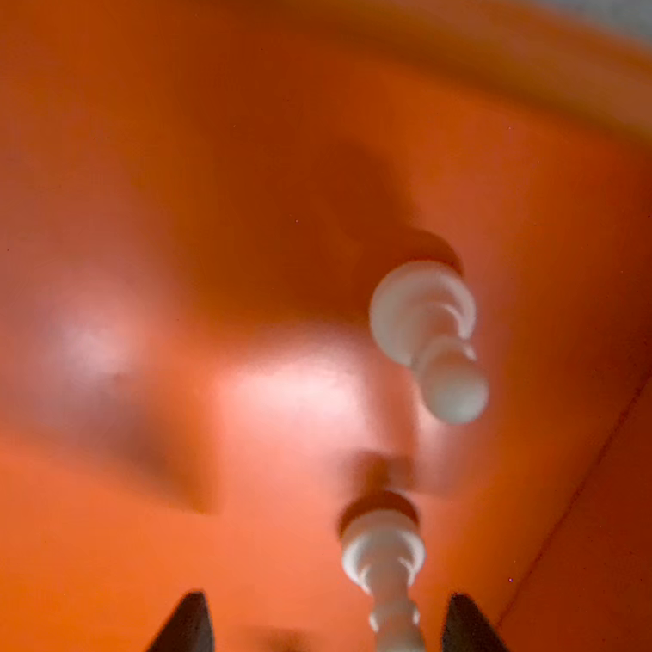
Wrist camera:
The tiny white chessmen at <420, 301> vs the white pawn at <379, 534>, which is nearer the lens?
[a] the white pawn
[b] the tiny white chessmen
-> b
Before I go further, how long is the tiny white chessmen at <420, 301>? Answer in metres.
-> 0.022 metres
